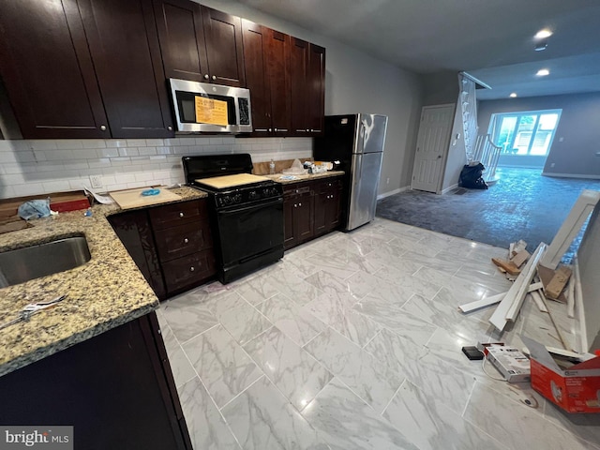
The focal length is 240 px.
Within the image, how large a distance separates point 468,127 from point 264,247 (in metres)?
6.23

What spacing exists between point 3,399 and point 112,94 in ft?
6.34

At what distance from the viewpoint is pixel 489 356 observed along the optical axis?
1.55 metres

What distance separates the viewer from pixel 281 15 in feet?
8.91

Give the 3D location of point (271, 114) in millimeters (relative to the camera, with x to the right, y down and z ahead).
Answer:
(-318, -1226, 2631)

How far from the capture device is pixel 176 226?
2018mm

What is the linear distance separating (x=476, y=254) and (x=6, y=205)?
4396 mm

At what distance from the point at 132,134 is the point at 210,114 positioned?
64 centimetres

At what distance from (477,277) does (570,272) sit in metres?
0.83

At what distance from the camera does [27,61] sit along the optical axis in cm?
143

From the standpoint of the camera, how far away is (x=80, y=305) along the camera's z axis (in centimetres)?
69

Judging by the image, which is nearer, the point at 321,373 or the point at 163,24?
the point at 321,373

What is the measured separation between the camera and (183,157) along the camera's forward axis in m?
2.35

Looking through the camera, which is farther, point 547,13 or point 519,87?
point 519,87

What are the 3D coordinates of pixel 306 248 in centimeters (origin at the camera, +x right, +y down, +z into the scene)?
(8, 32, 313)

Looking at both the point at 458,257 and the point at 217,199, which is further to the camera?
the point at 458,257

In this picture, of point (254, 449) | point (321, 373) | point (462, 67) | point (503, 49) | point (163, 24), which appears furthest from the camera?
point (462, 67)

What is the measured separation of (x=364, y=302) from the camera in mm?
2125

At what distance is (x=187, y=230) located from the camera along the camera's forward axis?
2.09 m

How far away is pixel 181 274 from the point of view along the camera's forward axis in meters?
2.15

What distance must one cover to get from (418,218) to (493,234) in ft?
3.43

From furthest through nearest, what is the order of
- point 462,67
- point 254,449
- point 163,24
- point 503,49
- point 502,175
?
point 502,175 → point 462,67 → point 503,49 → point 163,24 → point 254,449

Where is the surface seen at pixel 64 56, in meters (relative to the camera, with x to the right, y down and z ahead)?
(-1.52, -1.09, 1.53)
